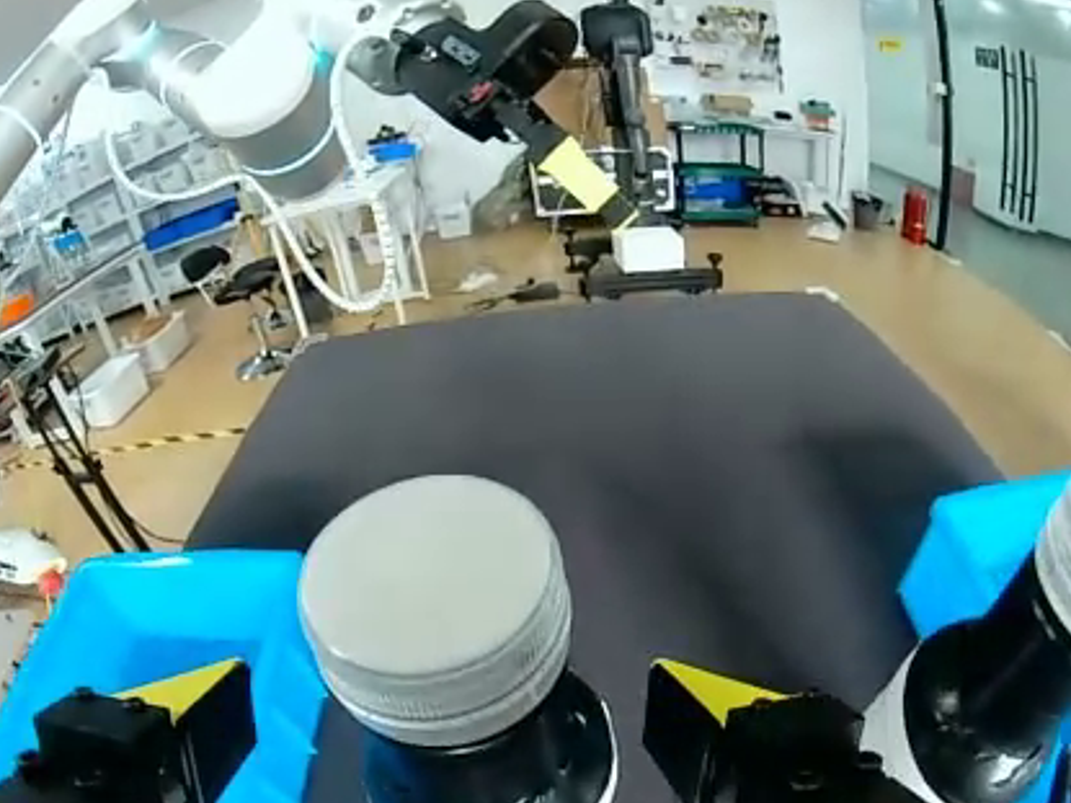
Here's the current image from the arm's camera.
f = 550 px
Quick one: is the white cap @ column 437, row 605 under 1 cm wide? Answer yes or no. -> no
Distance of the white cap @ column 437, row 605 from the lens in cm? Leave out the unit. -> 7.0
